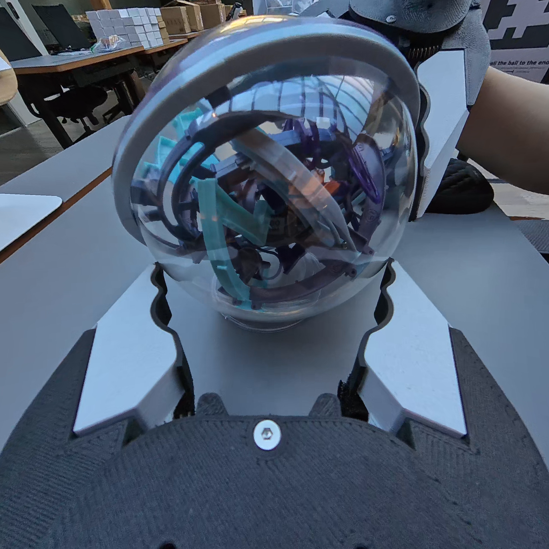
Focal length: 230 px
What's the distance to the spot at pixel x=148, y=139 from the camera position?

7.8 cm

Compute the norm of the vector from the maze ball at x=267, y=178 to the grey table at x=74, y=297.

24.8 cm

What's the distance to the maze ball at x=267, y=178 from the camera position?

8.3 cm

